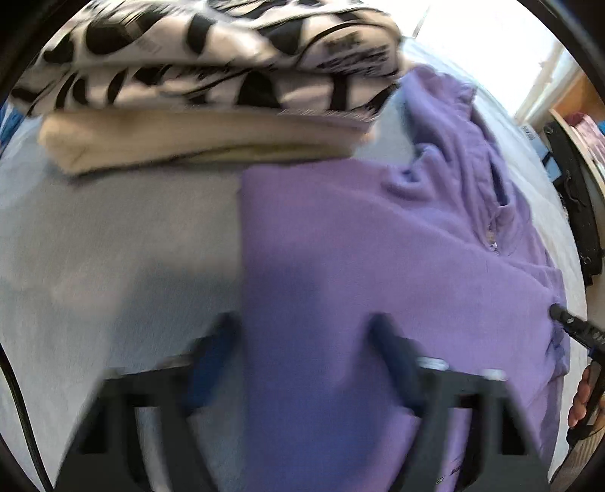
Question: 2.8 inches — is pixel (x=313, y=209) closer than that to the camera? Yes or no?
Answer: no

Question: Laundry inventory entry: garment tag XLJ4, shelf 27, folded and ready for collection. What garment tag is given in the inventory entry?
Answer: Garment tag XLJ4

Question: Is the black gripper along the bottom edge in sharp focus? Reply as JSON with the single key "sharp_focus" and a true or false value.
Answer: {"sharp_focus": false}

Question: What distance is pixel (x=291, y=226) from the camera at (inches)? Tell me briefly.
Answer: Around 5.5 inches.

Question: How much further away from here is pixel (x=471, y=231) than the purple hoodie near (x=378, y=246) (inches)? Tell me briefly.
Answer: 1.1 inches farther.

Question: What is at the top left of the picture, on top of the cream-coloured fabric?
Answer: It is a folded cloth with a black and white pattern.

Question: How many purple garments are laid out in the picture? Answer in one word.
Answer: One

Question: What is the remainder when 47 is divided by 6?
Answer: The remainder is 5

